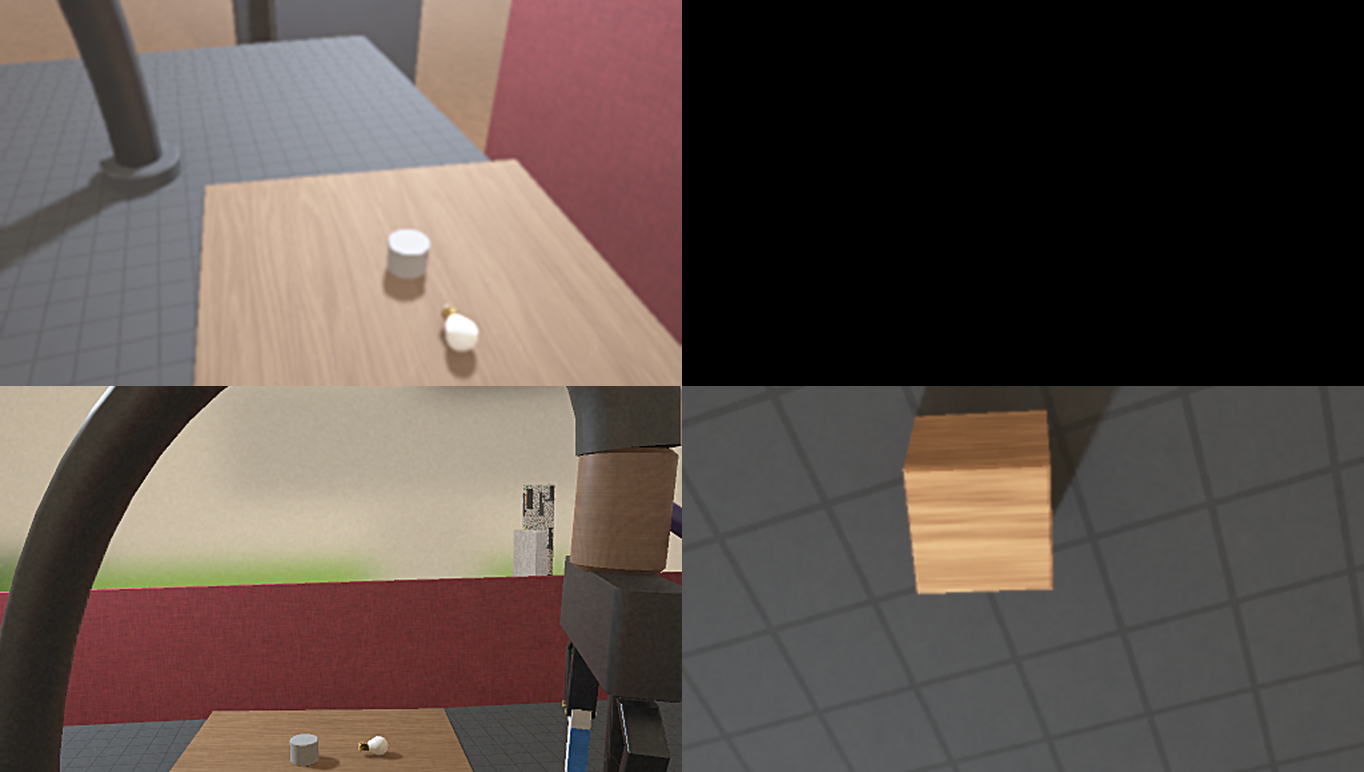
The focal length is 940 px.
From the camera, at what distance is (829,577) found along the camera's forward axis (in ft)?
0.823

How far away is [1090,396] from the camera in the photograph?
22.6cm

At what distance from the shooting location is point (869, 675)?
0.268m

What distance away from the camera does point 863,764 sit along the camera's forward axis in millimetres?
285

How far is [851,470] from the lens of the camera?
0.235 metres

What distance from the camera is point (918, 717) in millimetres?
276

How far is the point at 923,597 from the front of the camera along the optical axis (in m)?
0.254

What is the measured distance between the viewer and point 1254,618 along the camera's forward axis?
10.19 inches
